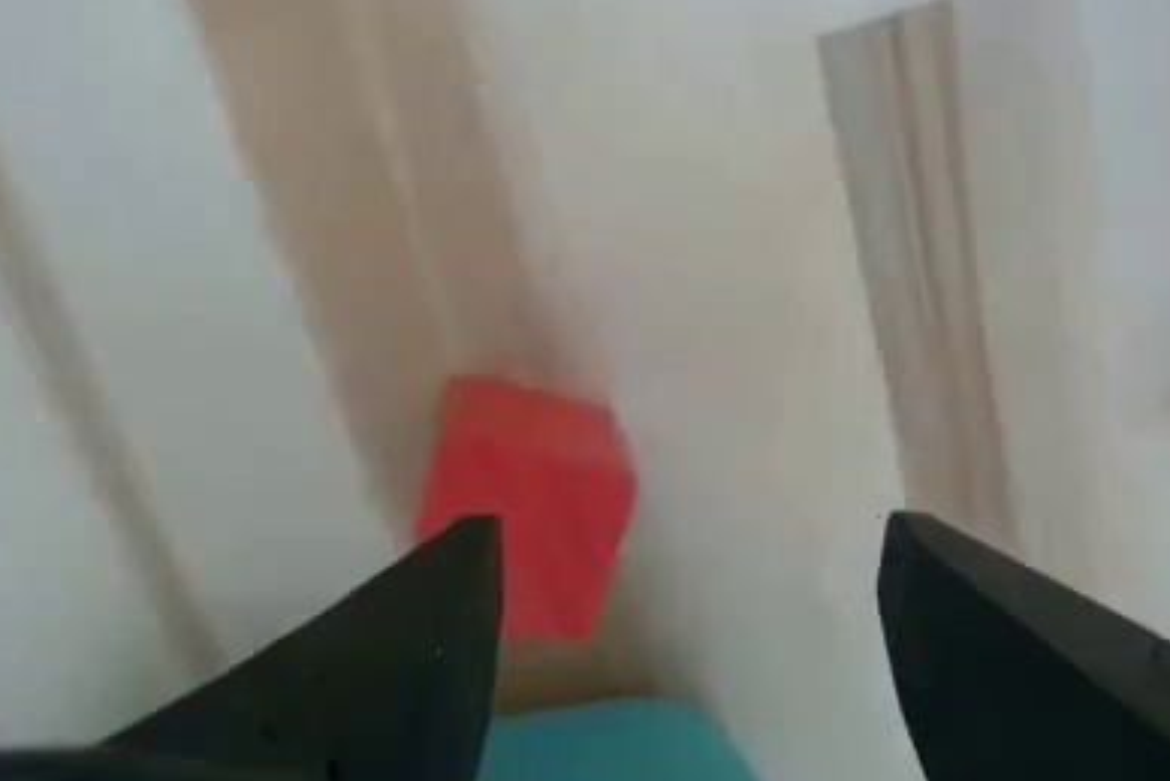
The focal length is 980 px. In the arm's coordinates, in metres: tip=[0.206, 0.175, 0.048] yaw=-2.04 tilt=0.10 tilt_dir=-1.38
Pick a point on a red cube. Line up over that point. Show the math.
Red cube: pixel (526, 508)
Spot straight below the gripper: (639, 388)
Gap right in the image ≈ -0.020 m
Gap up in the image ≈ -0.014 m
Image right, in the arm's axes = (cos(yaw), sin(yaw)) = (cos(-2.04), sin(-2.04)) = (-0.452, -0.892)
Image up, in the arm's axes = (-sin(yaw), cos(yaw)) = (0.892, -0.452)
Move = gap right * image right + gap up * image up = -0.020 * (-0.452, -0.892) + (-0.014) * (0.892, -0.452) = (-0.003, 0.024) m
Goal = tip + move = (0.206, 0.175) + (-0.003, 0.024) = (0.203, 0.199) m
Distance to move = sqrt((-0.003)^2 + 0.024^2) = 0.024 m
Already lined up (within 0.02 m)? 0.024 >= 0.02, so no
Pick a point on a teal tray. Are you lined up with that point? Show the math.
Teal tray: pixel (679, 779)
Spot straight below the gripper: (639, 388)
Gap right in the image ≈ 0.004 m
Gap up in the image ≈ -0.062 m
Image right, in the arm's axes = (cos(yaw), sin(yaw)) = (cos(-2.04), sin(-2.04)) = (-0.452, -0.892)
Image up, in the arm's axes = (-sin(yaw), cos(yaw)) = (0.892, -0.452)
Move = gap right * image right + gap up * image up = 0.004 * (-0.452, -0.892) + (-0.062) * (0.892, -0.452) = (-0.057, 0.024) m
Goal = tip + move = (0.206, 0.175) + (-0.057, 0.024) = (0.149, 0.199) m
Distance to move = sqrt((-0.057)^2 + 0.024^2) = 0.062 m
Lined up (within 0.02 m)? 0.062 >= 0.02, so no
